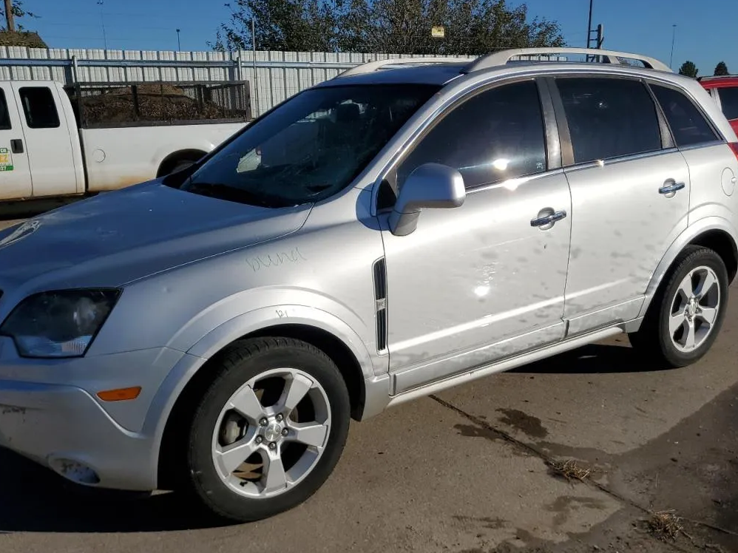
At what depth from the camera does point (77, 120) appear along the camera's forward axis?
34.1ft

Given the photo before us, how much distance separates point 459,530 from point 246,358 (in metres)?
1.13

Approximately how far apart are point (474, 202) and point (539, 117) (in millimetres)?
733

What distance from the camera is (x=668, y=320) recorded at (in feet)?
15.3

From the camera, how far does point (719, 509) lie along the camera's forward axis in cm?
332

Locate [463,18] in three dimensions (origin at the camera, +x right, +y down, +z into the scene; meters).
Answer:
(3.10, -8.51, 25.88)

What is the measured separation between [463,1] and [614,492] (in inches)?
967

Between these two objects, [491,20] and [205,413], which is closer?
[205,413]

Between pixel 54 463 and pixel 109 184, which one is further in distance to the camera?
pixel 109 184

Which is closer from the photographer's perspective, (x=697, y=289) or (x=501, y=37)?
(x=697, y=289)

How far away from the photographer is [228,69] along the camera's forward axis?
53.6ft

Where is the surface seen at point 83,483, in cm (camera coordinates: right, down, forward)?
(-106, 77, 283)

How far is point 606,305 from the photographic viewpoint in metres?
4.26

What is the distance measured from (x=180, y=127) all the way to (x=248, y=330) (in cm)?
847

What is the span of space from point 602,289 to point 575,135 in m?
0.83

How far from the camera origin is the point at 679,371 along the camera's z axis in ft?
16.1

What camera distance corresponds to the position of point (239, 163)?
4102 millimetres

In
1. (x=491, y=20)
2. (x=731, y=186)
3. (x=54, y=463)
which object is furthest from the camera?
(x=491, y=20)

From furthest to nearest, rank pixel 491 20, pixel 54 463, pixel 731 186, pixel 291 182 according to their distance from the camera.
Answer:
pixel 491 20 → pixel 731 186 → pixel 291 182 → pixel 54 463

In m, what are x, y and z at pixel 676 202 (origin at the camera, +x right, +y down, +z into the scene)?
(1.76, -0.42, 4.47)

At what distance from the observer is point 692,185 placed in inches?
179

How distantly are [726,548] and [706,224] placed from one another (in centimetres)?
221

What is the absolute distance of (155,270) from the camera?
112 inches
